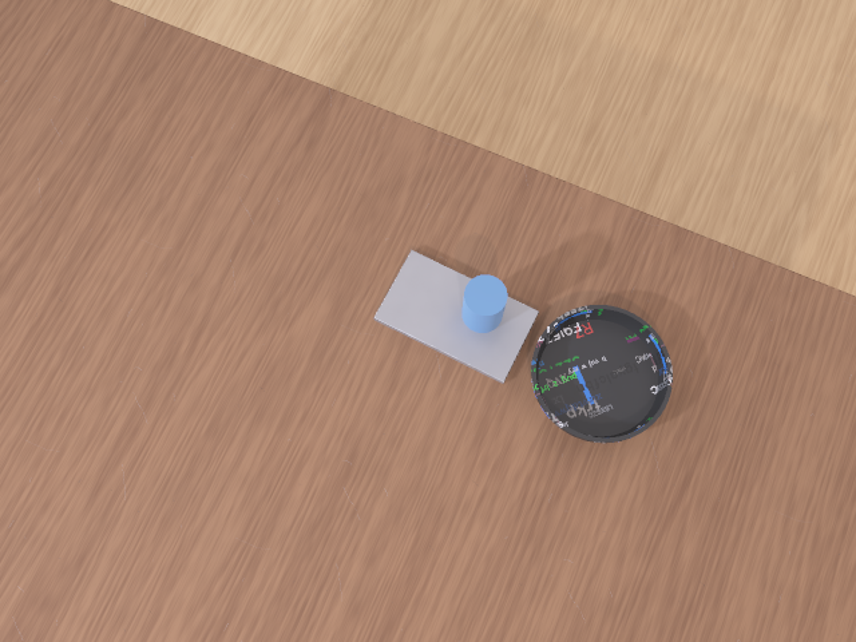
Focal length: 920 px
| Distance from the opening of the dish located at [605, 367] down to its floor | 2 cm |
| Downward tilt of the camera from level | 73° |
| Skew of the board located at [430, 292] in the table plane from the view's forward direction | 63° |
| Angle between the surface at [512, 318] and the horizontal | 0° |
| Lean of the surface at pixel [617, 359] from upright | 90° |
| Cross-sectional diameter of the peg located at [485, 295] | 4 cm |
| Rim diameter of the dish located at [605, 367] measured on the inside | 11 cm |
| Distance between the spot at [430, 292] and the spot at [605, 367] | 17 cm |
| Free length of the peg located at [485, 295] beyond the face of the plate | 5 cm |
